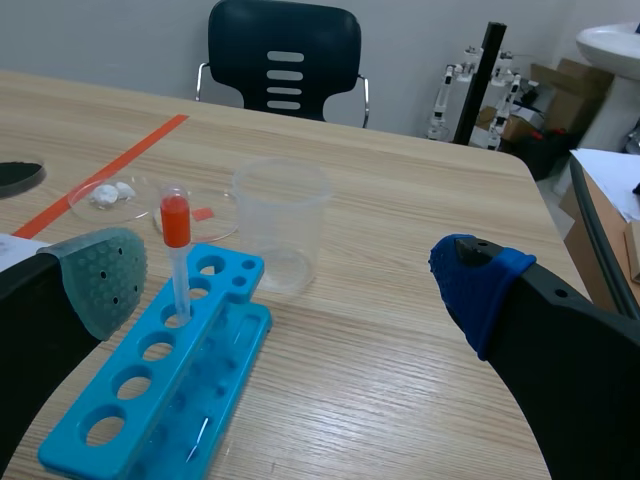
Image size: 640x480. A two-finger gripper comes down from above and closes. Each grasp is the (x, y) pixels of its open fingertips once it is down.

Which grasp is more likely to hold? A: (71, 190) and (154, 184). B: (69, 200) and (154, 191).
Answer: B

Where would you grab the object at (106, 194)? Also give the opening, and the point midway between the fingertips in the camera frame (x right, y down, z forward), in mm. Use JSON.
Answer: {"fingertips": [[84, 205], [141, 190]], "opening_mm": 58, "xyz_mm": [-227, -43, 416]}

